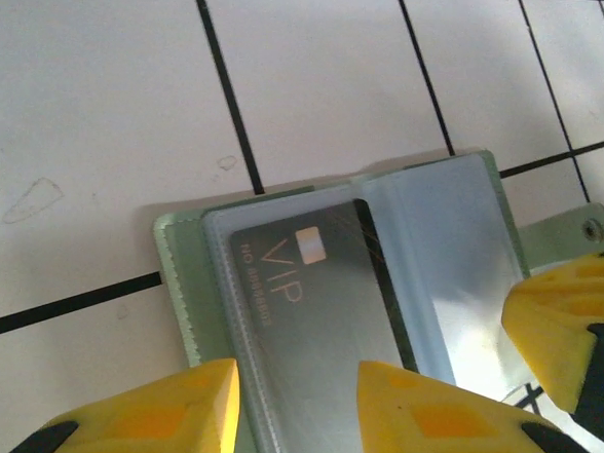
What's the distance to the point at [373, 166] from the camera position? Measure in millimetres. 164
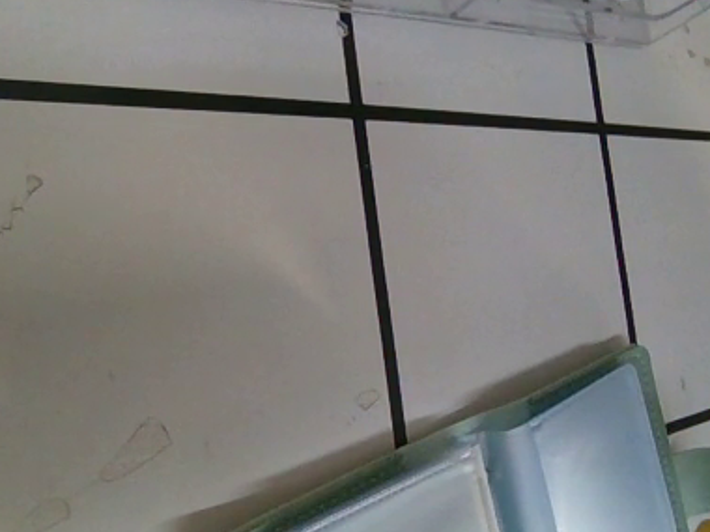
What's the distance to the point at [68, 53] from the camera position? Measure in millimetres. 143
